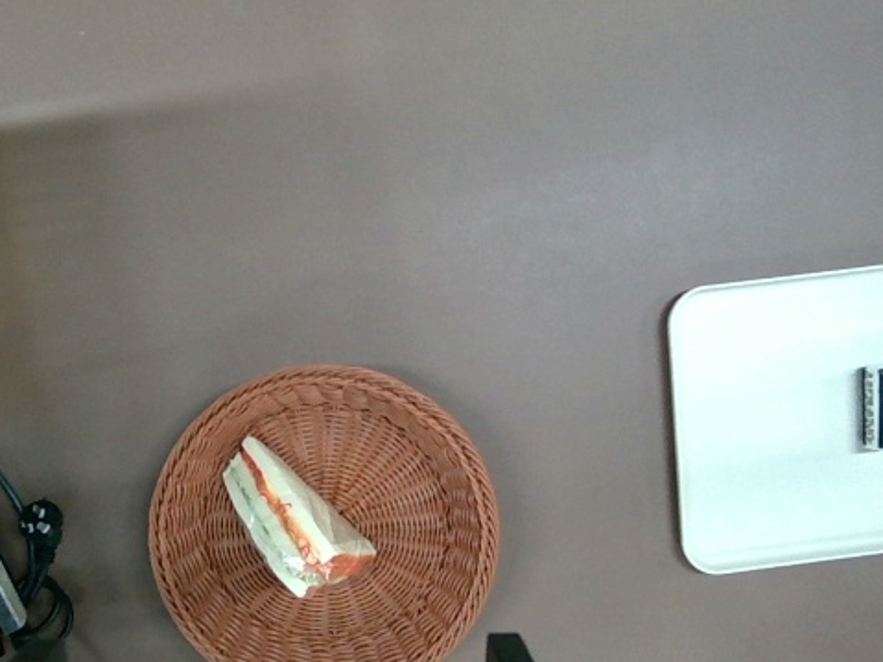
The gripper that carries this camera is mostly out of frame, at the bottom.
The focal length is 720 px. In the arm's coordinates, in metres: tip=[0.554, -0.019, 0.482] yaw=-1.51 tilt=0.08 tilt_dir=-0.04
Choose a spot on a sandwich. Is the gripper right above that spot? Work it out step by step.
Sandwich: pixel (295, 517)
Going straight down, the gripper lands at: (349, 420)
Error right in the image ≈ -0.040 m
Error up in the image ≈ -0.066 m
Image right, in the arm's axes = (cos(yaw), sin(yaw)) = (cos(-1.51), sin(-1.51)) = (0.061, -0.998)
Image up, in the arm's axes = (-sin(yaw), cos(yaw)) = (0.998, 0.061)
Move = error right × image right + error up × image up = -0.040 × (0.061, -0.998) + (-0.066) × (0.998, 0.061) = (-0.068, 0.036) m
Goal = tip + move = (0.554, -0.019) + (-0.068, 0.036) = (0.486, 0.017) m
Distance to move = √((-0.068)² + 0.036²) = 0.077 m
Lined up (within 0.02 m)? 0.077 ≥ 0.02, so no
